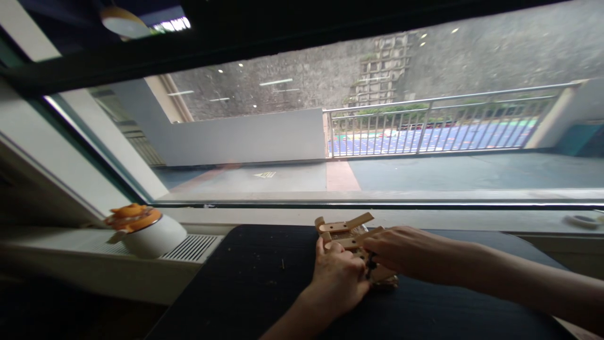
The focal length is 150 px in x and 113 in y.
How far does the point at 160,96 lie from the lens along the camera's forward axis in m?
2.569

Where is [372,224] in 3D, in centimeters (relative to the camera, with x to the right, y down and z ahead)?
(21.9, 22.9, 46.0)

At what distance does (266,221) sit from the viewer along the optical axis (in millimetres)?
516

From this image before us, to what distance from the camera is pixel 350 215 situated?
0.483 m

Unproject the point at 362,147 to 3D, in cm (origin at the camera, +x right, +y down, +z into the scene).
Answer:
(111.9, -52.7, 276.8)

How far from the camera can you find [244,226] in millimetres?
498

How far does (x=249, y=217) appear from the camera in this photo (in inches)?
21.60

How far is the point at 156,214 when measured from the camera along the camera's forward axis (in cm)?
41.5

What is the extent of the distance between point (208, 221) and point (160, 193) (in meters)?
0.510

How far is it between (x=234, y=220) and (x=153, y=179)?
0.635m

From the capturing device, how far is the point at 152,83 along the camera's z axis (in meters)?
2.348

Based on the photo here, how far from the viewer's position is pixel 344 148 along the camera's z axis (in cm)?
282.1

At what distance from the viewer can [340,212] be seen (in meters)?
0.528

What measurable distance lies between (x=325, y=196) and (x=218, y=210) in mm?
464

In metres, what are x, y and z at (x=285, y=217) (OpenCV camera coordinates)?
(-0.063, 0.229, 0.527)
